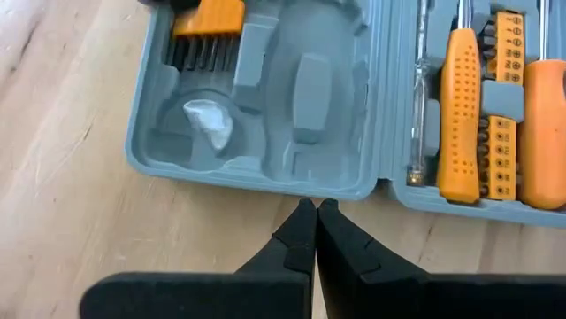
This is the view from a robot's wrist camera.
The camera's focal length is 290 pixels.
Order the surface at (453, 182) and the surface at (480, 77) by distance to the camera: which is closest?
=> The surface at (453, 182)
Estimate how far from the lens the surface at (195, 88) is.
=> 0.150 m
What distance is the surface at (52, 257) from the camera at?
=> 0.140 m
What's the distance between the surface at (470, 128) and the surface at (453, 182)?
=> 0.033 m
